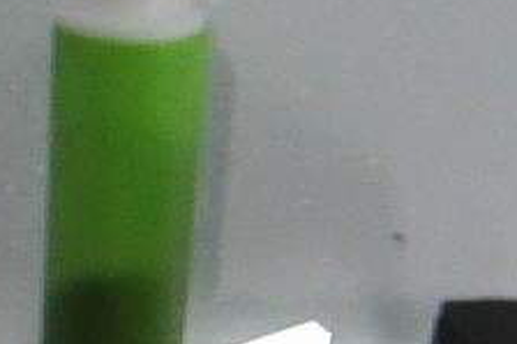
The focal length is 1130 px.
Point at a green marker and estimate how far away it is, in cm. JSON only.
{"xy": [132, 42], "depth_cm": 10.8}
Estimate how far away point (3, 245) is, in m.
0.127
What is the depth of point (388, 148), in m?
0.126
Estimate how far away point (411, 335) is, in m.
0.131
